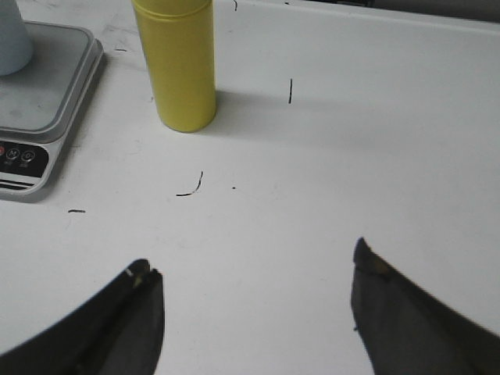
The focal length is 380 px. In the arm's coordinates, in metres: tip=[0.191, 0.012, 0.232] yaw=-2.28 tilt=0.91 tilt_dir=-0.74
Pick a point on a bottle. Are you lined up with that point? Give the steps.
Bottle: pixel (180, 66)
Spot straight below the gripper: (247, 367)
Offset right in the picture ≈ -0.056 m
Offset up in the picture ≈ 0.223 m
Picture right, in the arm's axes = (cos(yaw), sin(yaw)) = (cos(-2.28), sin(-2.28)) = (-0.651, -0.759)
Picture up, in the arm's axes = (-sin(yaw), cos(yaw)) = (0.759, -0.651)
Move = offset right · picture right + offset up · picture up = -0.056 · (-0.651, -0.759) + 0.223 · (0.759, -0.651) = (0.206, -0.103) m
New position = tip + move = (0.191, 0.012) + (0.206, -0.103) = (0.397, -0.091) m
Distance to move = √(0.206² + (-0.103)²) = 0.230 m
Lined up (within 0.02 m)? 0.230 ≥ 0.02, so no
